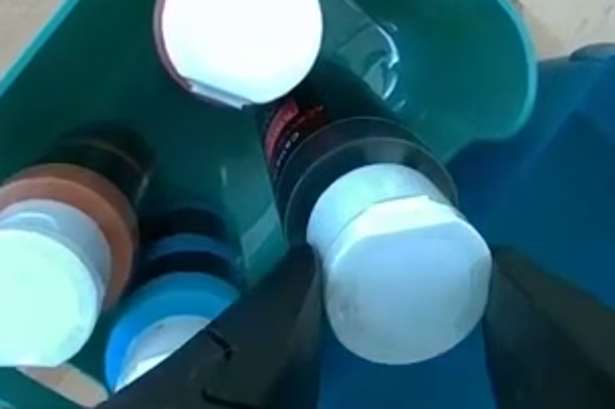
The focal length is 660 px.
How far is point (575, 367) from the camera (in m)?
0.070
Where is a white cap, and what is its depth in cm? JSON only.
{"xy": [238, 13], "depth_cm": 10.8}
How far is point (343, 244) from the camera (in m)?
0.097
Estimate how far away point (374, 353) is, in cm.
10.0
